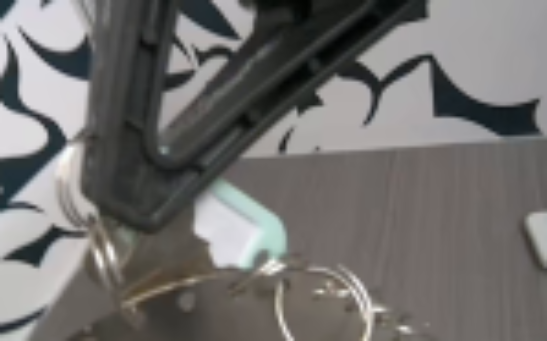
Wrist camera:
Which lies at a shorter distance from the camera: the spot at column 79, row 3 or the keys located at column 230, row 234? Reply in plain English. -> The keys located at column 230, row 234.
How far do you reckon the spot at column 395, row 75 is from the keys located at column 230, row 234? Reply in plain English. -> Just about 23.3 inches.
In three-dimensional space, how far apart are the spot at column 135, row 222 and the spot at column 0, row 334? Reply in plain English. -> 23.4 inches
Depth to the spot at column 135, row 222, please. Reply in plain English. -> About 3.2 inches.
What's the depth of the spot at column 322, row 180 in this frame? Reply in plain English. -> It's 24.6 inches away.
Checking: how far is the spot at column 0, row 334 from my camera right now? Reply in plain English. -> 20.8 inches or so.
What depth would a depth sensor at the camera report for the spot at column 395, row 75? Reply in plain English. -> 25.8 inches or so.
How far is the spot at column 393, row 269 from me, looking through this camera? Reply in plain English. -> It's roughly 18.9 inches from the lens.
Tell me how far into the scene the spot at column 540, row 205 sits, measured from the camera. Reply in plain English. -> Estimated at 19.6 inches.
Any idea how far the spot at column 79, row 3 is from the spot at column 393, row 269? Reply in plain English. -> They're about 23.3 inches apart.
